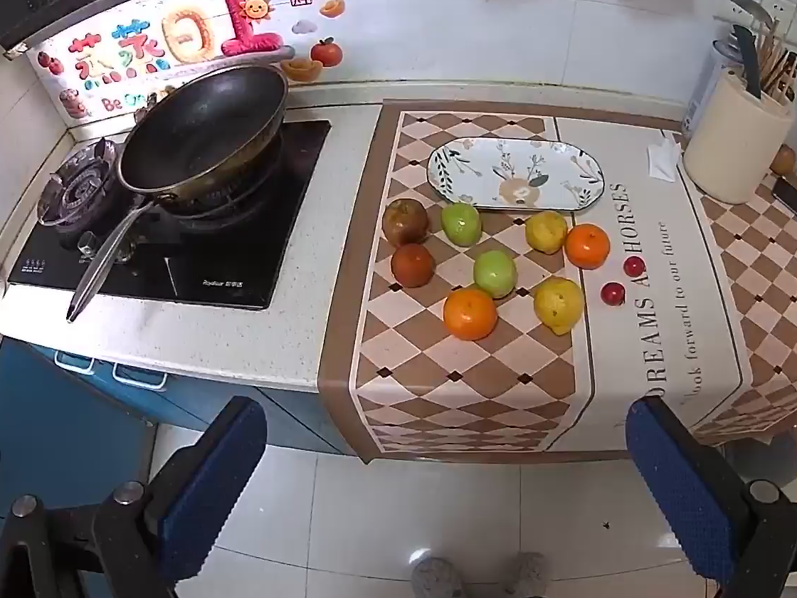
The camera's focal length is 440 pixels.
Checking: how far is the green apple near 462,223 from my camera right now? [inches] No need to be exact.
23 in.

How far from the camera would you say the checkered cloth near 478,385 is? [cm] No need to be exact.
50 cm.

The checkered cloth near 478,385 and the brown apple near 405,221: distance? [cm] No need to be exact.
23 cm.

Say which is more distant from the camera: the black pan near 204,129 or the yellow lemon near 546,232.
The black pan.

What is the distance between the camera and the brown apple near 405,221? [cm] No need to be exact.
58 cm.

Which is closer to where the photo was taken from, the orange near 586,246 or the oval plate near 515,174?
The orange.

